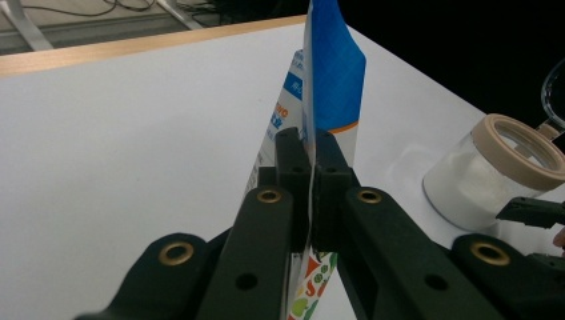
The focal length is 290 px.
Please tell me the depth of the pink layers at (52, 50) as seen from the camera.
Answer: I can't see the pink layers here.
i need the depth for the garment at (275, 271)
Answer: I don't see any garment in this image.
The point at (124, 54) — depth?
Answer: 0.328 metres
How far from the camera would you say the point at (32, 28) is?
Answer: 1.266 metres
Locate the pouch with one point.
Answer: (332, 74)
